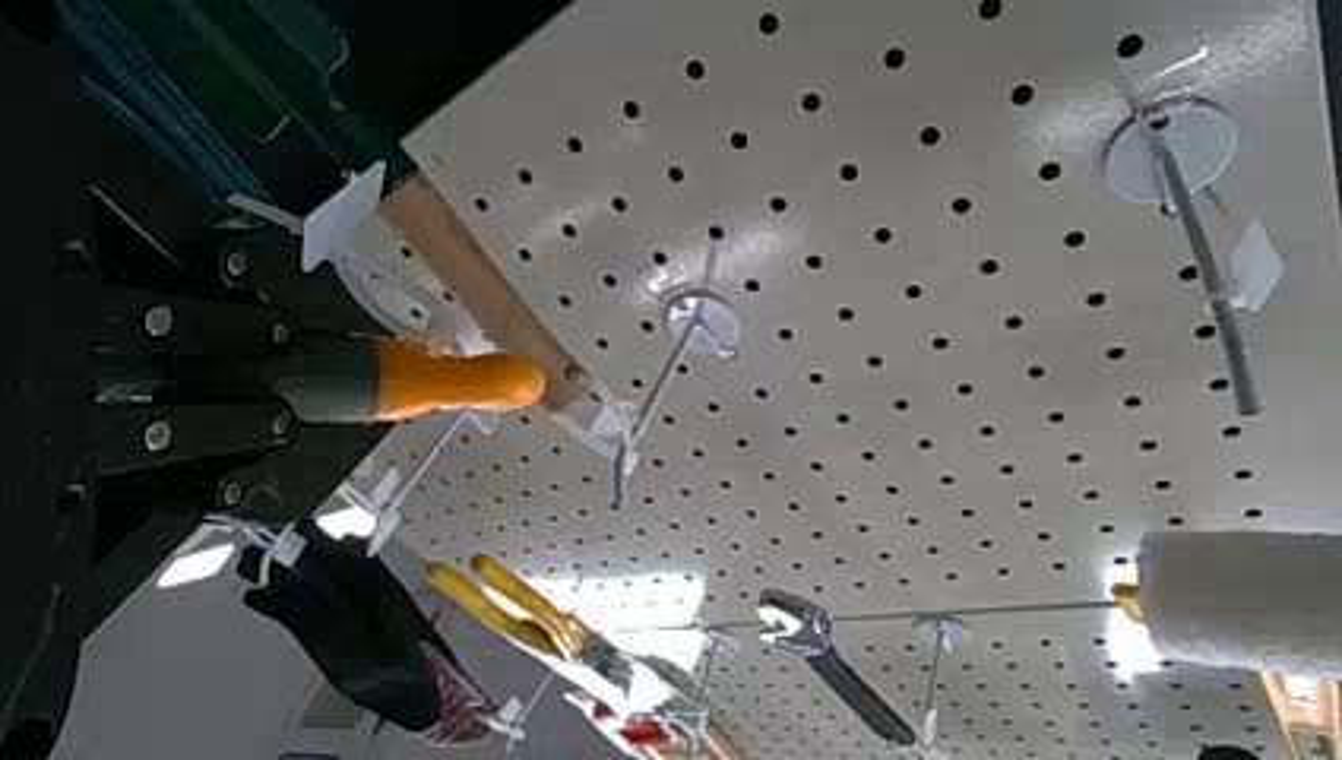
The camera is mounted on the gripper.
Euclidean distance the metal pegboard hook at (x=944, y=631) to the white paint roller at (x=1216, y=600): 25.1 cm
